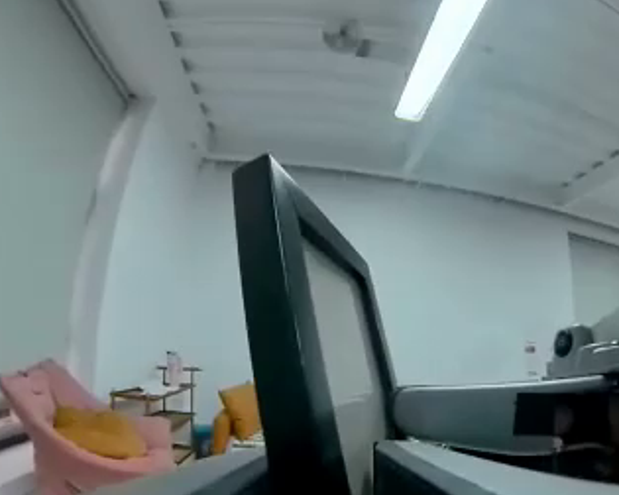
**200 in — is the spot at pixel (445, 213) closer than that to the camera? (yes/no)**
Yes

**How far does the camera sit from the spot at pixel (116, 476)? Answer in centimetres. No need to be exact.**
75 cm, roughly.

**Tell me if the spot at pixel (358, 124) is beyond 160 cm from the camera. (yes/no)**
Yes

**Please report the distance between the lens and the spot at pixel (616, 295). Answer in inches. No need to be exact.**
106 in or so.

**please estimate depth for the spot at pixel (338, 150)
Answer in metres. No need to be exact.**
I'd estimate 2.96 m.

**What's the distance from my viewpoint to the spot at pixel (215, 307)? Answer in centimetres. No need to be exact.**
Its depth is about 256 cm.

